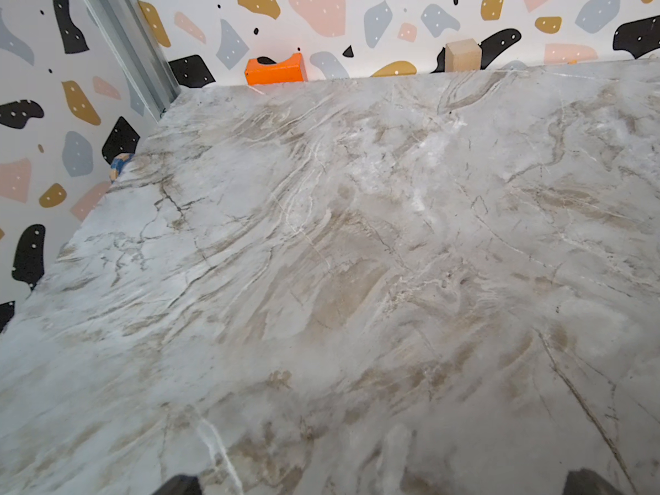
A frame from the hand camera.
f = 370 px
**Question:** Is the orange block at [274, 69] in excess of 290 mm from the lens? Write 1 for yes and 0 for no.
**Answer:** 1

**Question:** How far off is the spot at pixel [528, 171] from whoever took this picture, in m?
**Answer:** That's 0.260 m.

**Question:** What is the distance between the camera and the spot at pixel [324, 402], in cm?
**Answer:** About 18.2 cm.

